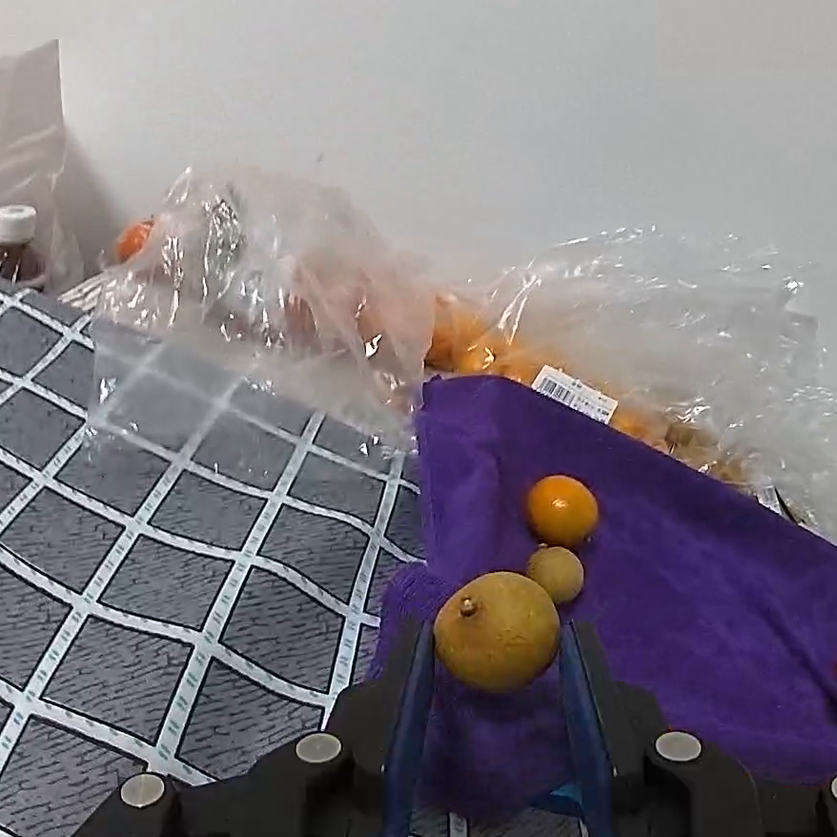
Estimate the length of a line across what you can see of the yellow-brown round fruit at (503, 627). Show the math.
True size ~ 2.6 cm
Edges: (455, 676), (543, 588)
Apparent size = sqrt((543 - 455)**2 + (676 - 588)**2) = 124 px
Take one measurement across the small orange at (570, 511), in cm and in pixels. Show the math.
True size ~ 3.3 cm
Edges: (526, 511), (598, 511)
Apparent size = 598 - 526 = 72 px
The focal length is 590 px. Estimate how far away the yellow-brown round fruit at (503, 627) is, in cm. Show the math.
Depth = focal length * true size / apparent size = 590 * 2.6 / 124 = 12.4 cm
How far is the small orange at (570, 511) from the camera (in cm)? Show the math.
Depth = focal length * true size / apparent size = 590 * 3.3 / 72 = 27.0 cm
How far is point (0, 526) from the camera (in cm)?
13.9
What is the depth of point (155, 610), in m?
0.153
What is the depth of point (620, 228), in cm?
42.4
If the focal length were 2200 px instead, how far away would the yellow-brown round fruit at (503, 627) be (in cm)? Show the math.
Depth = focal length * true size / apparent size = 2200 * 2.6 / 124 = 46.1 cm
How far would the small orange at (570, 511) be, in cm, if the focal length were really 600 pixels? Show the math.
Depth = focal length * true size / apparent size = 600 * 3.3 / 72 = 27.5 cm
